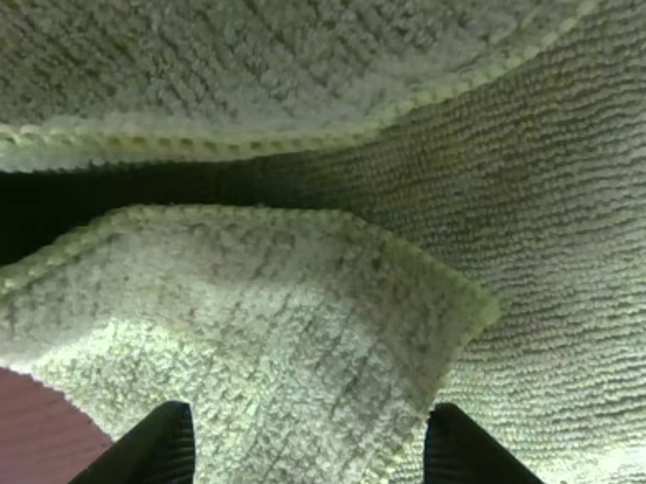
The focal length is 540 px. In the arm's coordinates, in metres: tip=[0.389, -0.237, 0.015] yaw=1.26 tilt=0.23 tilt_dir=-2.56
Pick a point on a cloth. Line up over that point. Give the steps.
Cloth: pixel (542, 99)
Where the gripper would land: (303, 408)
Error right in the image ≈ 0.037 m
Error up in the image ≈ 0.056 m
Image right, in the arm's axes = (cos(yaw), sin(yaw)) = (cos(1.26), sin(1.26)) = (0.306, 0.952)
Image up, in the arm's axes = (-sin(yaw), cos(yaw)) = (-0.952, 0.306)
Move = error right × image right + error up × image up = 0.037 × (0.306, 0.952) + 0.056 × (-0.952, 0.306) = (-0.042, 0.052) m
Target = tip + move = (0.389, -0.237) + (-0.042, 0.052) = (0.347, -0.185) m
Length of the move = √((-0.042)² + 0.052²) = 0.067 m
Lined up already (within 0.02 m)? 0.067 ≥ 0.02, so no
